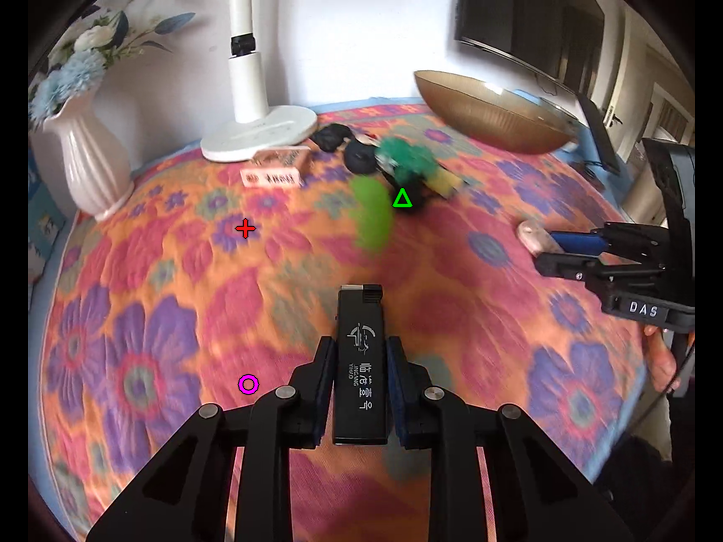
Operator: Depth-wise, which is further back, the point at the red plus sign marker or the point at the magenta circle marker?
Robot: the point at the red plus sign marker
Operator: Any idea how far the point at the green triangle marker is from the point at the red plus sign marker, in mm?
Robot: approximately 117mm
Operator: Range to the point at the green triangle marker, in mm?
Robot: approximately 177mm
